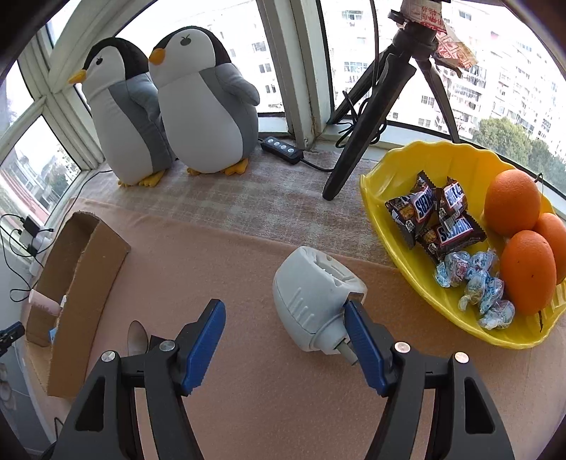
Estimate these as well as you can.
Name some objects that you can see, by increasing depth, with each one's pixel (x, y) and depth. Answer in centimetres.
white plastic device: [311, 288]; 12.1 cm
blue wrapped candy: [452, 271]; 13.6 cm
Snickers candy bar: [451, 201]; 14.7 cm
Snickers candy bar: [437, 241]; 14.9 cm
Snickers candy bar: [411, 212]; 15.5 cm
penguin plush toy: [209, 113]; 20.1 cm
black inline remote control: [293, 155]; 26.2 cm

